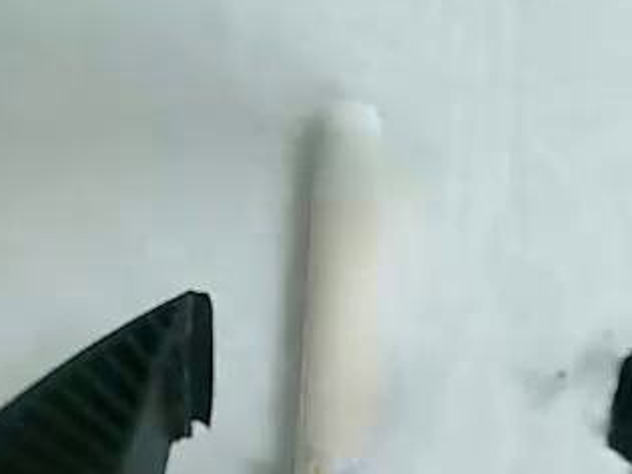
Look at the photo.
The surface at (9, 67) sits 0.175 m from the camera.
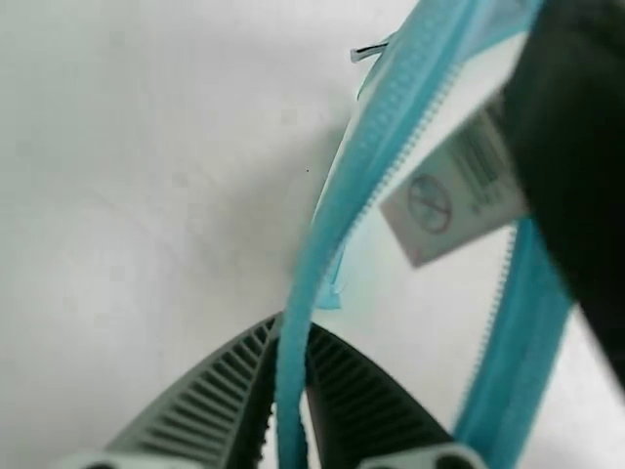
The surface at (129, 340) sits 0.286 m from the camera.
